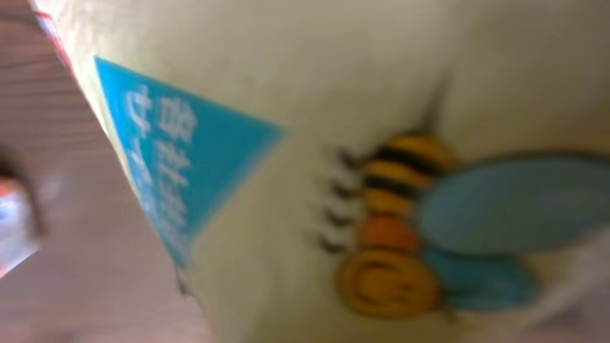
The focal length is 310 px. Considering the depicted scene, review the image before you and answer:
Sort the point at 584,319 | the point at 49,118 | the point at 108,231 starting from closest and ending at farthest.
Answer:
the point at 584,319 < the point at 49,118 < the point at 108,231

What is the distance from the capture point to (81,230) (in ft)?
0.570

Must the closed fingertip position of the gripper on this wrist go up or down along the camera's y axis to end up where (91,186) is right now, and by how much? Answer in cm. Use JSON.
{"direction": "up", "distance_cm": 2.7}

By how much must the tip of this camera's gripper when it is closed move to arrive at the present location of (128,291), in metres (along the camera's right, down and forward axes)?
(-0.111, 0.042, 0.101)

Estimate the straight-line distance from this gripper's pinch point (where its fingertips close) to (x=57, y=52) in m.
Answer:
0.124

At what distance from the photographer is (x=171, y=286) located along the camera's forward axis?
179 millimetres

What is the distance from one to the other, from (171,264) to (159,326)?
7.4cm

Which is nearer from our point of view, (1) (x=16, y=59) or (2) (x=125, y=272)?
(1) (x=16, y=59)

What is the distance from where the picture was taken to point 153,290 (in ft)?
0.611

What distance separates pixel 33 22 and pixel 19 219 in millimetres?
107

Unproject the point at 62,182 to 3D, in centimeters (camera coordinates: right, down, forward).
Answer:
(-12.2, 0.6, 15.6)

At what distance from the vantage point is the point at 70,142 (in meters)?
0.139

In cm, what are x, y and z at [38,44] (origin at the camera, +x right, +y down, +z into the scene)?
(-10.0, -4.8, 11.6)

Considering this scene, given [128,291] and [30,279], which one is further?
[30,279]

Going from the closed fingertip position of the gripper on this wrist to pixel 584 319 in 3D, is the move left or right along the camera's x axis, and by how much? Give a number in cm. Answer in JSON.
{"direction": "right", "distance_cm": 10.5}

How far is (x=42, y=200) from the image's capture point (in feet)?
0.555

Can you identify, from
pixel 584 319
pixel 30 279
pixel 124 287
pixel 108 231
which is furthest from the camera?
pixel 30 279

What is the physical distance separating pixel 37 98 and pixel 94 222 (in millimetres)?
69

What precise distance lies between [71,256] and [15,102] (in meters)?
0.104

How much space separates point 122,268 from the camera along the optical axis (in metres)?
0.183

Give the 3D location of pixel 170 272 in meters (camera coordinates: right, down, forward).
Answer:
(-0.074, 0.057, 0.171)

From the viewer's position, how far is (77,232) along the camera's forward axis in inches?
6.95

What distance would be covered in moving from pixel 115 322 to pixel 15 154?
5.51 inches

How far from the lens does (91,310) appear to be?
0.225 m

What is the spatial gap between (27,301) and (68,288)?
0.070 meters

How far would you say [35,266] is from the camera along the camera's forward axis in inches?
8.37

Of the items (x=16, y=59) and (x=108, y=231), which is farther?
(x=108, y=231)
